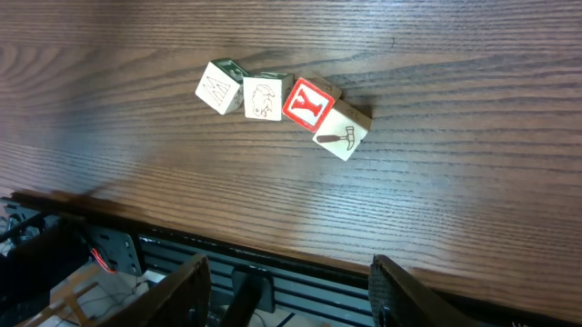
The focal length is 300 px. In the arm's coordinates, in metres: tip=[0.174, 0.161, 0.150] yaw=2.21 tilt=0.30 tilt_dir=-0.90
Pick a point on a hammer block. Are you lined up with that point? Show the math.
Hammer block: at (346, 125)
Spot straight below the gripper: (345, 136)
Error right in the picture ≈ 0.001 m
Error up in the picture ≈ 0.008 m
Picture right, in the arm's axes = (cos(yaw), sin(yaw)) = (cos(2.21), sin(2.21)) = (-0.597, 0.803)
Picture up, in the arm's axes = (-sin(yaw), cos(yaw)) = (-0.803, -0.597)
Move = error right * picture right + error up * picture up = 0.001 * (-0.597, 0.803) + 0.008 * (-0.803, -0.597) = (-0.007, -0.004) m
New position = tip + move = (0.174, 0.161) + (-0.007, -0.004) = (0.167, 0.157) m
Distance to move = sqrt((-0.007)^2 + (-0.004)^2) = 0.008 m
Lined up (within 0.02 m)? 0.008 < 0.02, so yes
